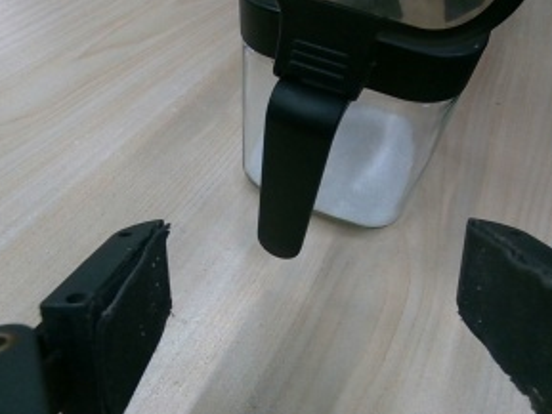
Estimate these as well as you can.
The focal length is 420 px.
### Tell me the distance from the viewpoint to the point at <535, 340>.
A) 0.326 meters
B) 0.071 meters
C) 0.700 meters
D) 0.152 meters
B)

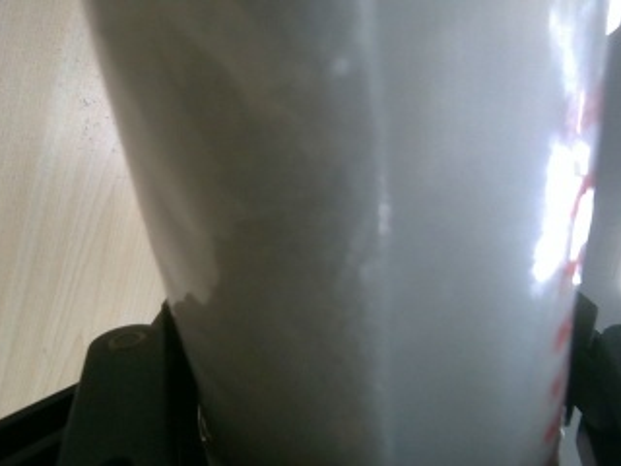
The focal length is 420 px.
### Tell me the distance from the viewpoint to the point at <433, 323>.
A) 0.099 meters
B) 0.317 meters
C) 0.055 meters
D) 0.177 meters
C)

